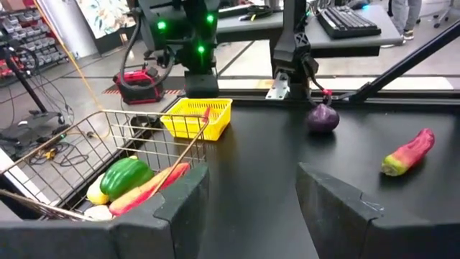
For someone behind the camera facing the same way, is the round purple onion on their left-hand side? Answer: No.
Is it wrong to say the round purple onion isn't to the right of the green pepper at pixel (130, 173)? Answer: Yes.
